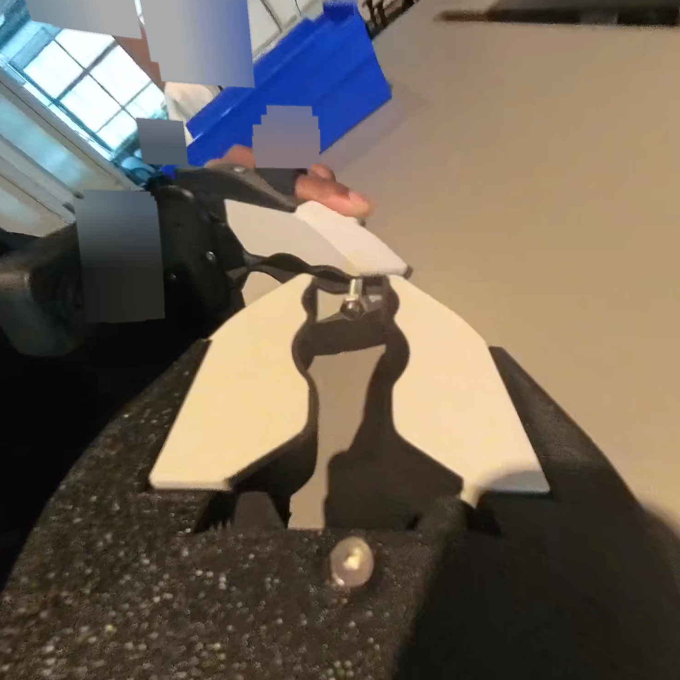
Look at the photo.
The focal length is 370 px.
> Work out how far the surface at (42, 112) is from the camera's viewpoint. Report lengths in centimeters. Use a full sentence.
Looking through the camera, the surface at (42, 112) is about 322.0 centimeters away.
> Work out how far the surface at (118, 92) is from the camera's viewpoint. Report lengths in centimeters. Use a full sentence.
Looking through the camera, the surface at (118, 92) is about 432.5 centimeters away.
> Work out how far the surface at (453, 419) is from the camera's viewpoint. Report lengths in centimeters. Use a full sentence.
Looking through the camera, the surface at (453, 419) is about 7.4 centimeters away.
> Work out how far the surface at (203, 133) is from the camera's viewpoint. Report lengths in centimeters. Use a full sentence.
Looking through the camera, the surface at (203, 133) is about 39.0 centimeters away.
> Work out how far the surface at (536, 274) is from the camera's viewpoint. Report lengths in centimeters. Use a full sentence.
Looking through the camera, the surface at (536, 274) is about 18.2 centimeters away.
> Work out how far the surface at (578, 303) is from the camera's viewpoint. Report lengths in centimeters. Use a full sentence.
Looking through the camera, the surface at (578, 303) is about 16.3 centimeters away.
